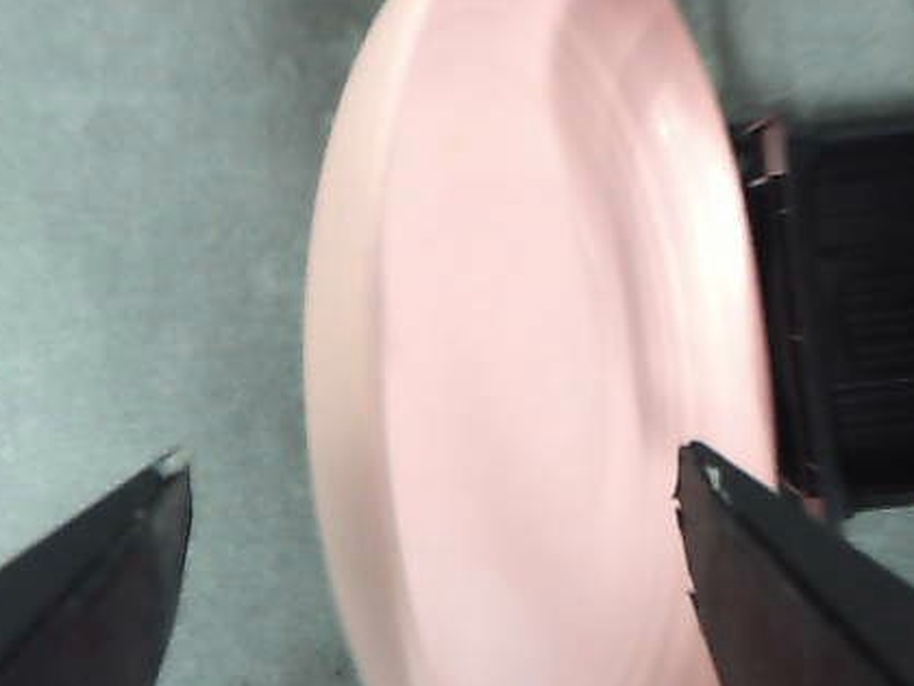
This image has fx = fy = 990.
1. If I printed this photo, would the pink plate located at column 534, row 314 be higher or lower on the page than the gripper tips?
Higher.
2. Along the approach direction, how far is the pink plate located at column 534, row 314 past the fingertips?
0.11 m.
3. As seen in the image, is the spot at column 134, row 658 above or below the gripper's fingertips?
Below.
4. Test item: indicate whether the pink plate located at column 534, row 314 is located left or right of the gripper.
Right.
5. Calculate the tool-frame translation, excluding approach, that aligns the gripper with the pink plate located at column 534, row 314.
Right by 0.02 m, down by 0.03 m.
